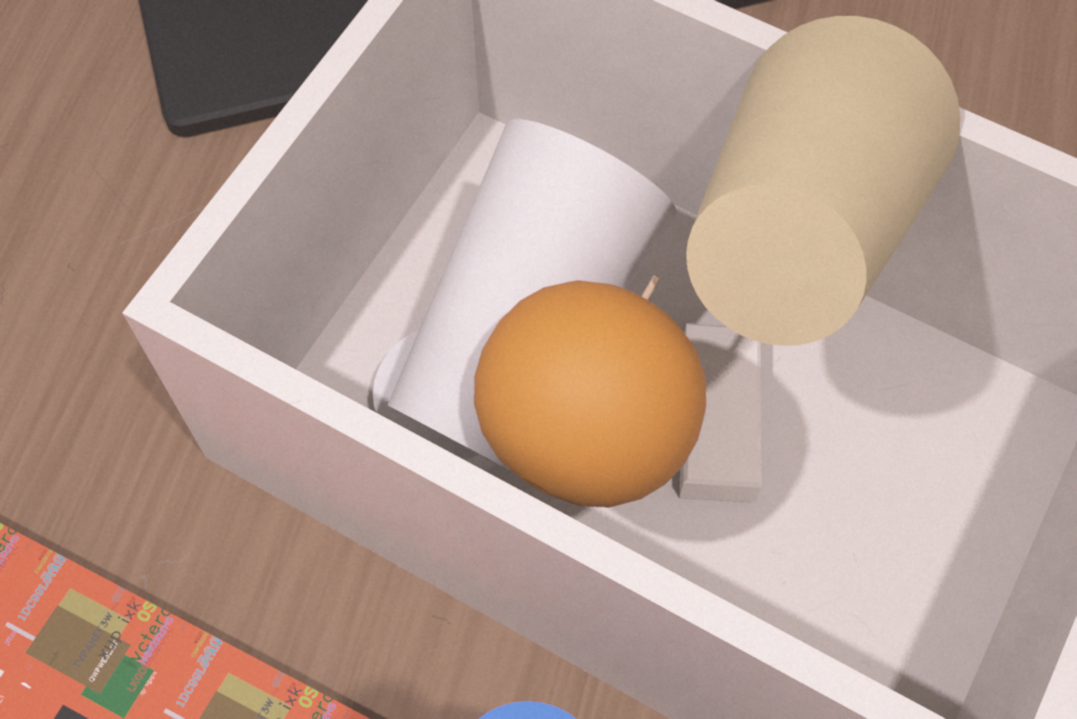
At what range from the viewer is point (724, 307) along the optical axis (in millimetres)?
407

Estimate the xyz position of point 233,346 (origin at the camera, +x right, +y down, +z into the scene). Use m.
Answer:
(-0.093, -0.004, 0.427)

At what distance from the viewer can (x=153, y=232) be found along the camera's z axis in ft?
1.916

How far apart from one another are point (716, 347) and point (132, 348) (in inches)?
9.15

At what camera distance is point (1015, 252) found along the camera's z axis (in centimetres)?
49.6

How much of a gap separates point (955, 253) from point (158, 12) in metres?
0.357

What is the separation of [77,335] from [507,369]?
0.770 feet

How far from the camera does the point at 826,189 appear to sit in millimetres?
381

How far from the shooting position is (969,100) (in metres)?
0.613

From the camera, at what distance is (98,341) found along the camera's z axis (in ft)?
1.844

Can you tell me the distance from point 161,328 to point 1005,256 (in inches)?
11.53

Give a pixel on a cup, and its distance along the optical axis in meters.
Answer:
(522, 248), 0.460 meters

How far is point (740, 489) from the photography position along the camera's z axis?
517 mm

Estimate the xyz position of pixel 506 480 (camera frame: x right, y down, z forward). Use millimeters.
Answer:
(-12, 46, 533)

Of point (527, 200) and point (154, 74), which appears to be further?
point (154, 74)

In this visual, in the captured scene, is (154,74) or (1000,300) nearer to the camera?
(1000,300)

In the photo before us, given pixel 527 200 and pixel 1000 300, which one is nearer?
pixel 527 200

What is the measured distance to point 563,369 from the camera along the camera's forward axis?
1.312 ft
